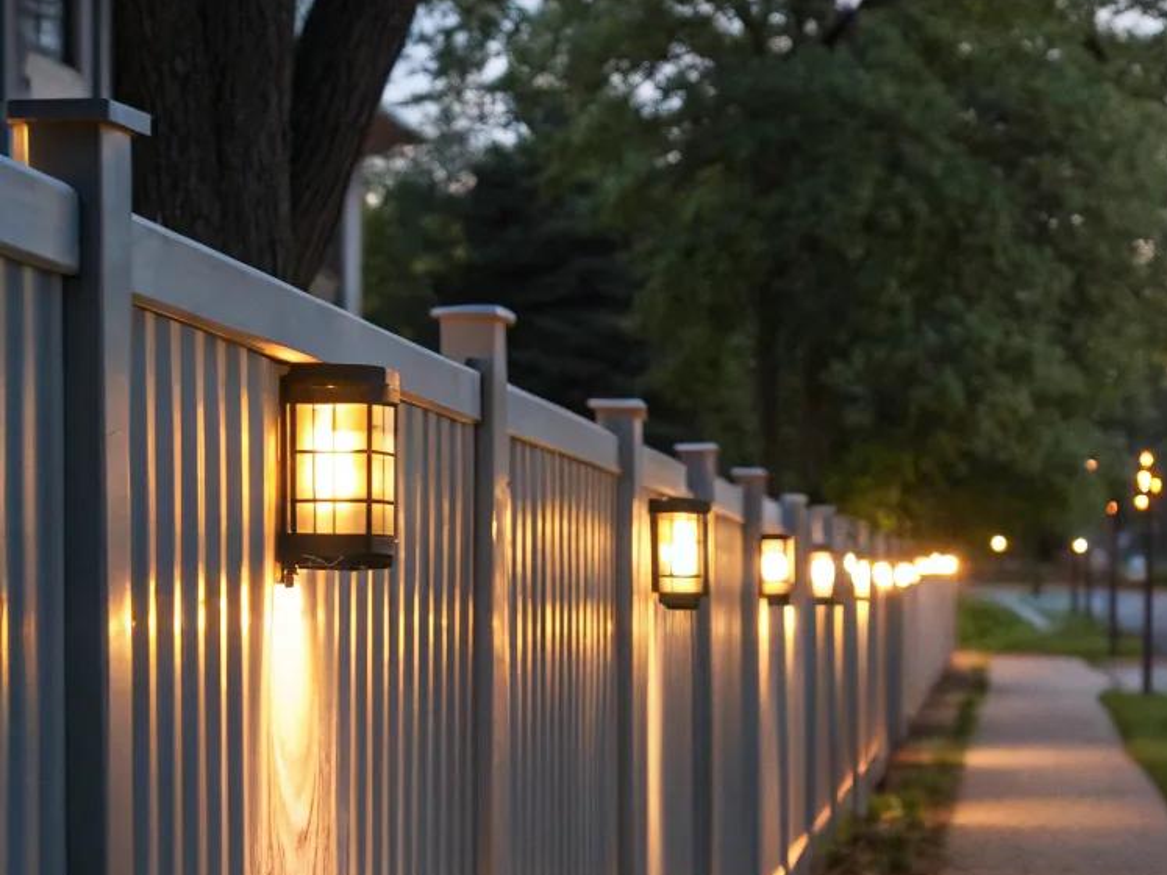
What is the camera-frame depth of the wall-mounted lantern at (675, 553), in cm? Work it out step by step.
Opposite edges: (679, 497), (679, 609)
Physical span across the line of sight ≈ 35.5 cm
Span in the image = 609 - 497 = 112 px
Focal length ≈ 2770 px
Depth = focal length * physical span / span in the image = 2770 * 35.5 / 112 = 878.0 cm
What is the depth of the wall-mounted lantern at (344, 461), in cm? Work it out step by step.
Opposite edges: (339, 366), (336, 572)
Physical span across the line of sight ≈ 30.3 cm
Span in the image = sqrt((339 - 336)^2 + (572 - 366)^2) = 206 px
Depth = focal length * physical span / span in the image = 2770 * 30.3 / 206 = 407.4 cm
